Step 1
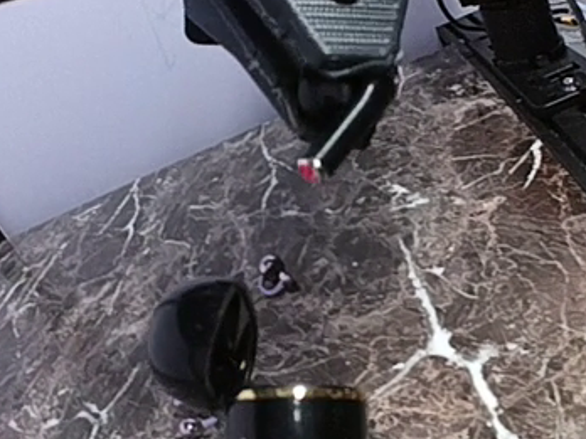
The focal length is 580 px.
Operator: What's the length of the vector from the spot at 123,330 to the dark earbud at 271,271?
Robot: 0.132 meters
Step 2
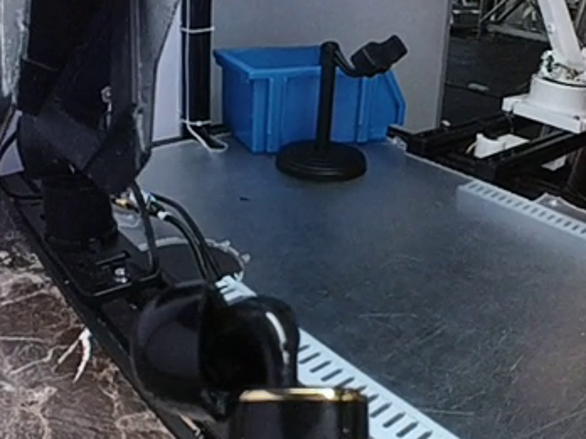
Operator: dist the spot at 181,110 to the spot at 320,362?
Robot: 0.493 meters
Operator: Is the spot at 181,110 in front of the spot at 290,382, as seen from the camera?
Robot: no
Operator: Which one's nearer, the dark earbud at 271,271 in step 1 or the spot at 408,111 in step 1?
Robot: the dark earbud at 271,271 in step 1
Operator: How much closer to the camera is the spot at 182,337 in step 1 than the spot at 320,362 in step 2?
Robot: 0.296 meters
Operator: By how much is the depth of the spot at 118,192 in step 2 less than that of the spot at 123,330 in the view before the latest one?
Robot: 0.286 meters
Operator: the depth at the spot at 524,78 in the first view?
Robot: 0.445 meters
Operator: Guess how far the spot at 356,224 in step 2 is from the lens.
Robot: 0.572 meters
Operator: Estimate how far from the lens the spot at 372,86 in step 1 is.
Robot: 0.101 meters
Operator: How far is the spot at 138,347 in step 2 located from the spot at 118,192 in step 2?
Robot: 0.064 meters
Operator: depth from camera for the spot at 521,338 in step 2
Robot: 0.409 meters
